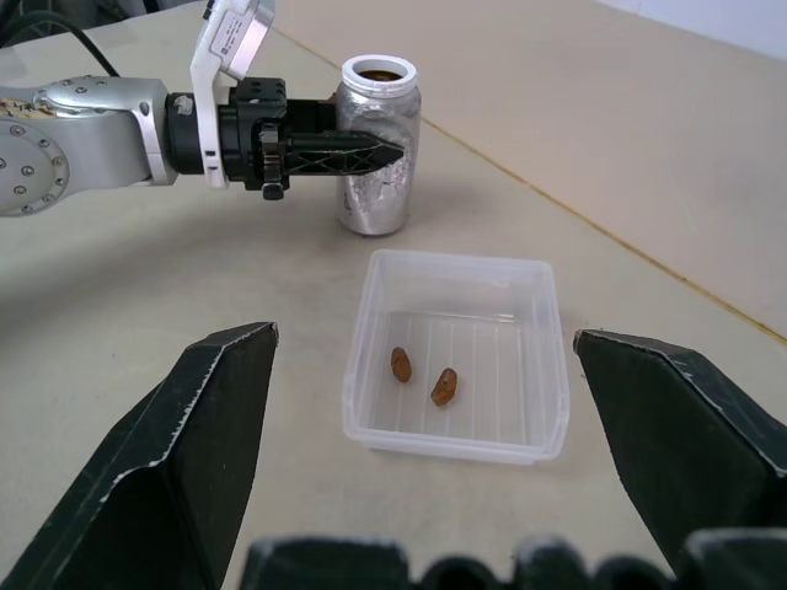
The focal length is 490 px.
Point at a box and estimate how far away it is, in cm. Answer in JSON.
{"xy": [454, 360], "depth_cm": 27.4}
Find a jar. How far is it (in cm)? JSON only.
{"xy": [379, 198], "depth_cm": 32.0}
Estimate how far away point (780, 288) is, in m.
0.306
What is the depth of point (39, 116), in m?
0.243
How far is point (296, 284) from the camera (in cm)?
30.8
